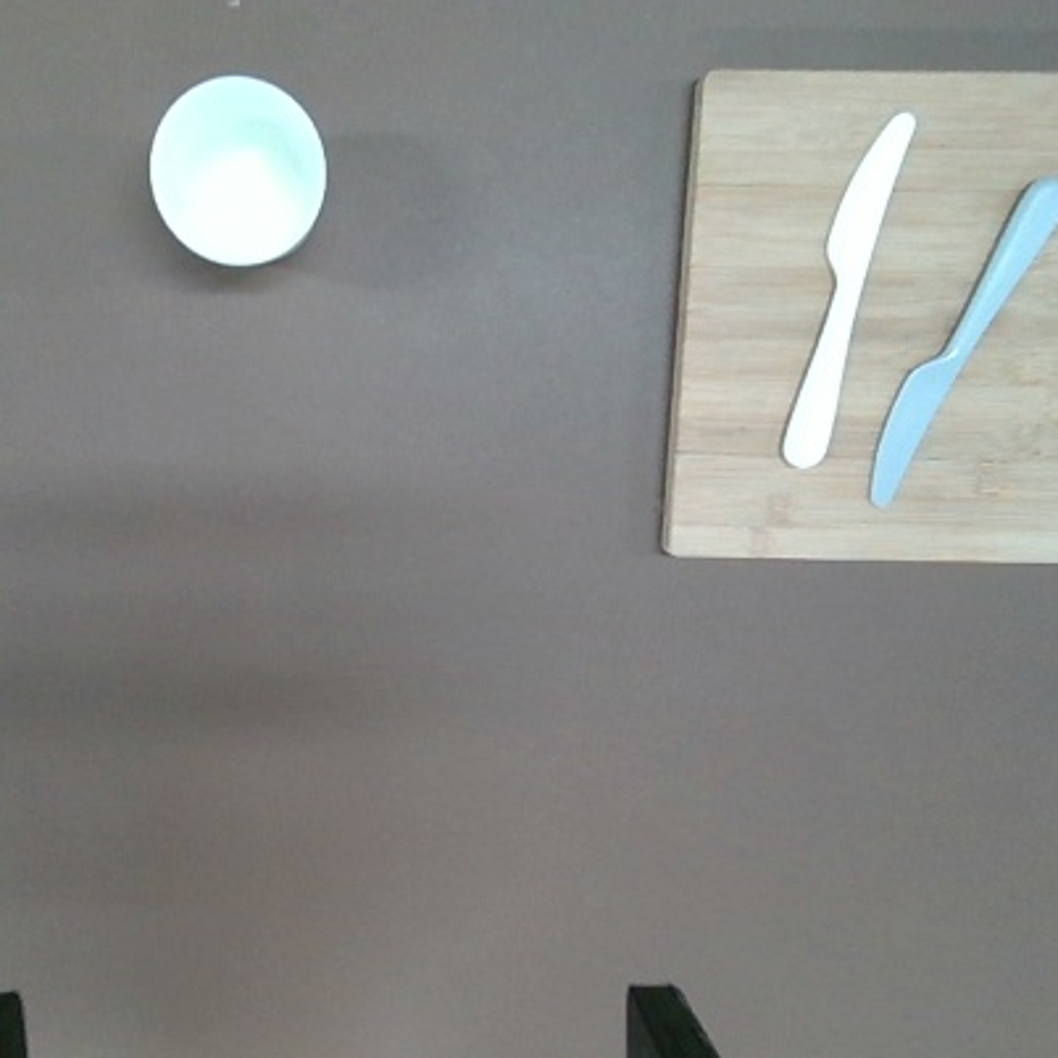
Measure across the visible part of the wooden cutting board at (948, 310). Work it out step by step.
Physical span ~ 23.9 cm
Edges: (946, 558), (950, 74)
Span in pixels = sqrt((950 - 946)**2 + (558 - 74)**2) = 484 px
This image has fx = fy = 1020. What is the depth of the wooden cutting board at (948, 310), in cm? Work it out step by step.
Distance from the camera = focal length * physical span / span in pixels = 1020 * 23.9 / 484 = 50.4 cm
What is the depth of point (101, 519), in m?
0.555
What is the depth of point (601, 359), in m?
0.533
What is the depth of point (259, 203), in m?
0.515
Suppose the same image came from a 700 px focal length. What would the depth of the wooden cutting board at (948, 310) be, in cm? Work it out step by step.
Distance from the camera = focal length * physical span / span in pixels = 700 * 23.9 / 484 = 34.6 cm
